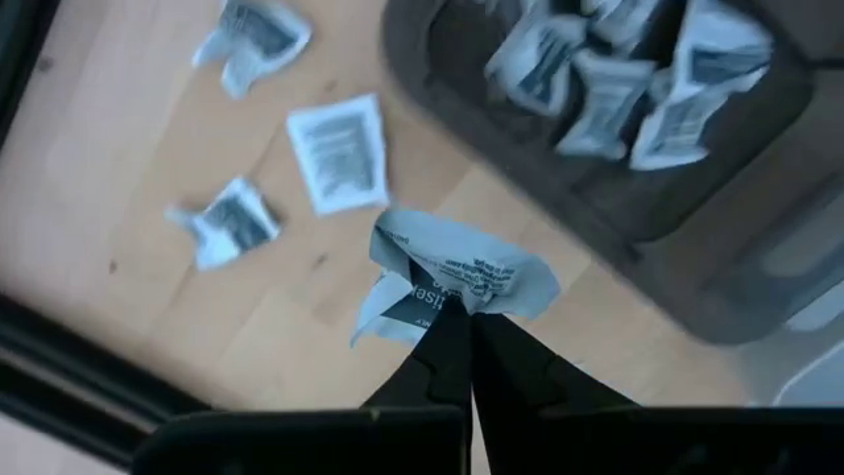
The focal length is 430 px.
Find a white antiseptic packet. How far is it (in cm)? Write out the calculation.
Pixel: (616, 78)
Endpoints: (596, 156), (615, 58)
Apparent size = √((615 - 596)² + (156 - 58)²) = 100 px
Actual size ≈ 4.7 cm
Distance = focal length · actual size / apparent size = 430 · 4.7 / 100 = 20.2 cm
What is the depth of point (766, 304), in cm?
20.2
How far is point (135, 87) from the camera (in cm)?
21.4
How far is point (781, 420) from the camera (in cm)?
3.4
